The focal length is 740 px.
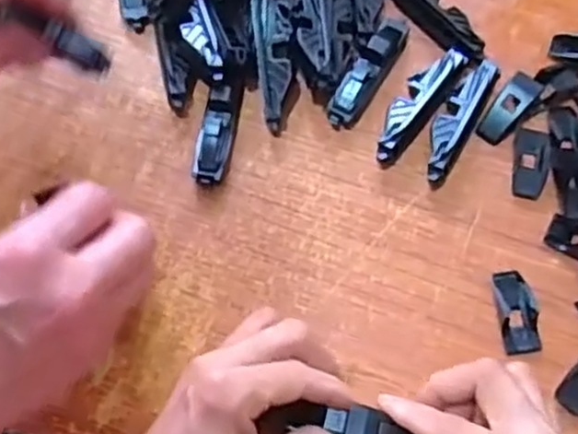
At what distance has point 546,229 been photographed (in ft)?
1.29

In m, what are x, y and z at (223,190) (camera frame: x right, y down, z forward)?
(-0.036, -0.015, 0.407)

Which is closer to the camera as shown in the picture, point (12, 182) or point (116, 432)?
point (116, 432)

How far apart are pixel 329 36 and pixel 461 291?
0.16m

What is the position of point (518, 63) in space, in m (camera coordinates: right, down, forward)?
(0.136, -0.091, 0.432)

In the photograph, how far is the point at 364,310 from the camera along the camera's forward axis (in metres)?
0.38

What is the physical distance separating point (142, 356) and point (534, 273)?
207mm

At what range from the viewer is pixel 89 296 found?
1.059 ft

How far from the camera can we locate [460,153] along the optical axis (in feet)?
1.35

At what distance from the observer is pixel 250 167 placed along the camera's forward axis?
412mm

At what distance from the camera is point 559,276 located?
0.39 meters

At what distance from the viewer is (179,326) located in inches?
14.95

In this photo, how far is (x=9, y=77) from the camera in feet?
1.42

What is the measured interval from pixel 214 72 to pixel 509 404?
227mm

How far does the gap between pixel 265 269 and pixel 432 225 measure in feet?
0.31

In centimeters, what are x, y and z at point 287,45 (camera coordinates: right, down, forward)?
(-0.1, -9.7, 41.6)

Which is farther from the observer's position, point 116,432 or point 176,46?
point 176,46

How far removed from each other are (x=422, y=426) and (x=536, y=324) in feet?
0.30

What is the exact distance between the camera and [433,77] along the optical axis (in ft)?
1.36

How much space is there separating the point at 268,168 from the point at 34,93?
14.4cm
